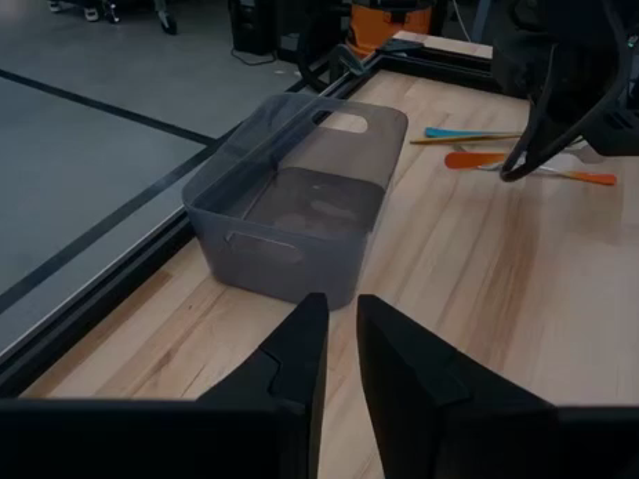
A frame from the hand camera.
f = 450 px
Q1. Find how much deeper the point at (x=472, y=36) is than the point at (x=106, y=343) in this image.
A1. 251 cm

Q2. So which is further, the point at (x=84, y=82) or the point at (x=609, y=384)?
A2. The point at (x=84, y=82)

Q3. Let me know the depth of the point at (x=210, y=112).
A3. 242 cm

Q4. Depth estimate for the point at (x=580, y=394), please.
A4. 30 cm

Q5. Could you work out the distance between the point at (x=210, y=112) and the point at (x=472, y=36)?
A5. 172 cm

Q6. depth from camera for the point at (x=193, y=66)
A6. 286 cm

